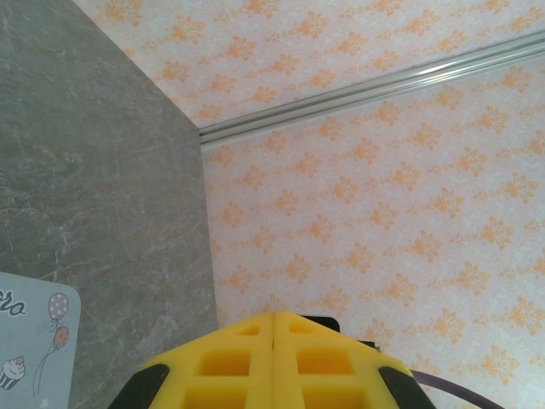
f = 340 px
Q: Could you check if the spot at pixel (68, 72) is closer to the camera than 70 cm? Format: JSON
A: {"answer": true}
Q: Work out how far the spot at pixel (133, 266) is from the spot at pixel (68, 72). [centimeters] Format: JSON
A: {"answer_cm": 24.0}
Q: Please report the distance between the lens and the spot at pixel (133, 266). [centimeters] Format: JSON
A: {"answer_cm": 41.9}
